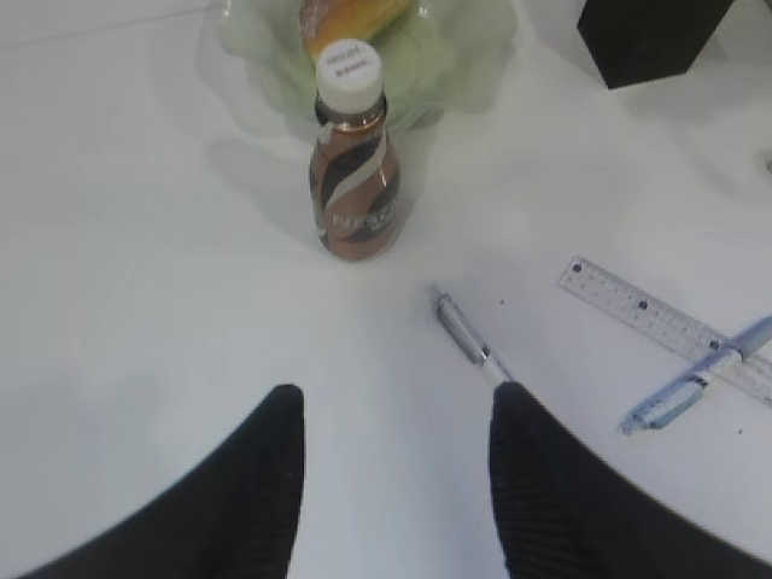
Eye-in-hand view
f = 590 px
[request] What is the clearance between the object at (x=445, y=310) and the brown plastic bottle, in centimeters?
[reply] 4.0 centimeters.
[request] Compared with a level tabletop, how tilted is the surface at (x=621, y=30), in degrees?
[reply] 88°.
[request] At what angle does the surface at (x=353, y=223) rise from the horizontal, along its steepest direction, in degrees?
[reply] 86°.
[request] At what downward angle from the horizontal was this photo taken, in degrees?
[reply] 68°.
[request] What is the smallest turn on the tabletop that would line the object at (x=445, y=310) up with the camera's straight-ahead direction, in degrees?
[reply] 38°.
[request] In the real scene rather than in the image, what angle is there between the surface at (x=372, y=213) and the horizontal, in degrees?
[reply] 85°.
